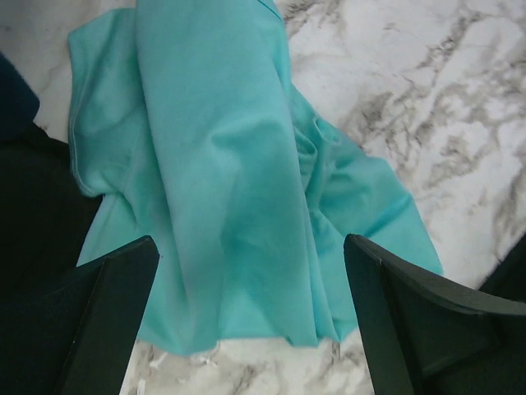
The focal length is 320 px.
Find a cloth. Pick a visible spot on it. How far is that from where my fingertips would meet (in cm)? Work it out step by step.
Where the fingertips would meet: pixel (250, 242), depth: about 14.9 cm
Cloth: pixel (212, 160), depth: about 19.0 cm
Forward = object depth - fingertip depth = 19.0 - 14.9 = 4.1 cm
Right of the fingertips: about -2.4 cm
Down from the fingertips: about -4.3 cm
Straight-line distance = sqrt(forward^2 + right^2 + down^2) = sqrt(4.1^2 + (-2.4)^2 + (-4.3)^2) = 6.4 cm
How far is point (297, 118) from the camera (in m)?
0.26
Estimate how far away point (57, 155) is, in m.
0.24
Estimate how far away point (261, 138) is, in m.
0.20
